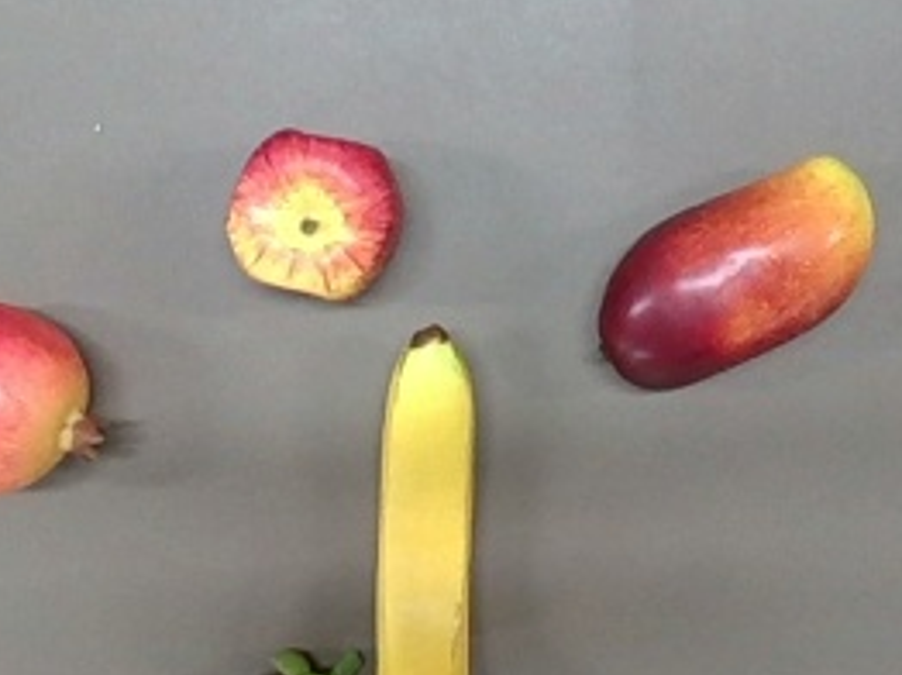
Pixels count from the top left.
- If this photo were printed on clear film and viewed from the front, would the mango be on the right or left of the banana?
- Right
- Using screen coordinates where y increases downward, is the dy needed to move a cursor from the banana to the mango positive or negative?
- Negative
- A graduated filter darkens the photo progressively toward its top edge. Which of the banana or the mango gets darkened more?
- The mango
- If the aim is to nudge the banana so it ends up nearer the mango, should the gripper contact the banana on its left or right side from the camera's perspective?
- Left
